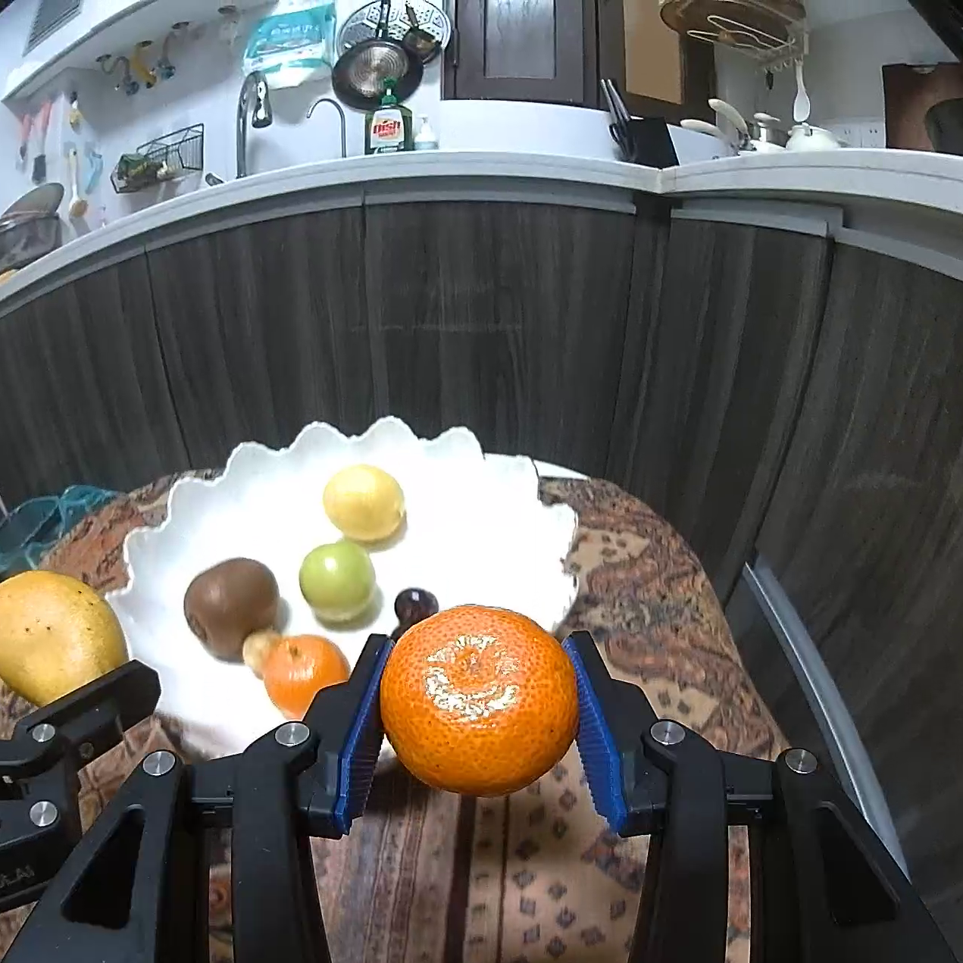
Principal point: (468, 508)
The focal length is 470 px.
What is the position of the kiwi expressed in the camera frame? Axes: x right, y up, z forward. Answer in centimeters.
(-13.7, -4.4, 23.4)

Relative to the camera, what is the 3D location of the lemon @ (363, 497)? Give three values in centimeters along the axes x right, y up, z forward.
(-7.7, 1.7, 30.9)

